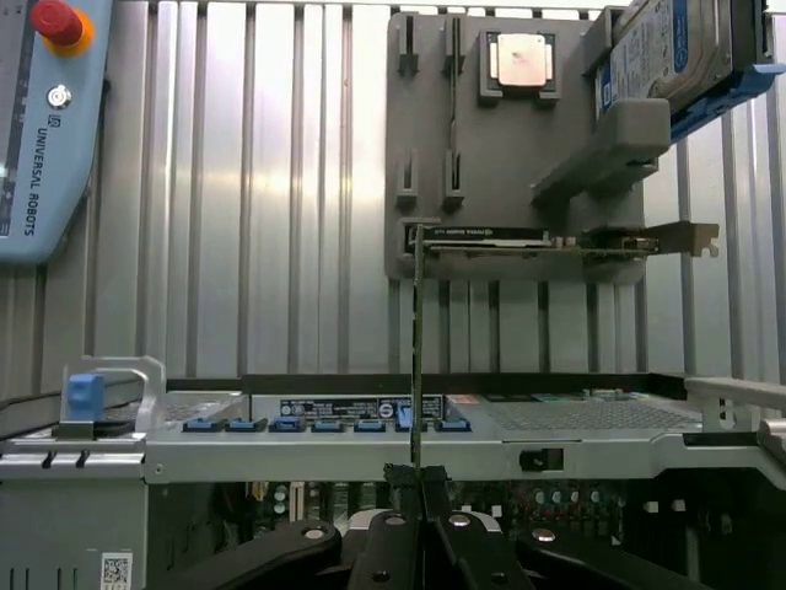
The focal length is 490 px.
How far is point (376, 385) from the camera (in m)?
0.364
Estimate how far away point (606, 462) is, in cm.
21.3
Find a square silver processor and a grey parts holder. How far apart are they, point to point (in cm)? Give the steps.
Square silver processor: pixel (522, 60), depth ≈ 37.8 cm
Grey parts holder: pixel (486, 153), depth ≈ 38.5 cm
Difference across the image ≈ 7.6 cm
Depth difference = 38.5 − 37.8 = 0.7 cm
Total distance = √(difference across the image² + depth difference²) = √(7.6² + 0.7²) = 7.6 cm
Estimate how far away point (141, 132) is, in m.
0.385
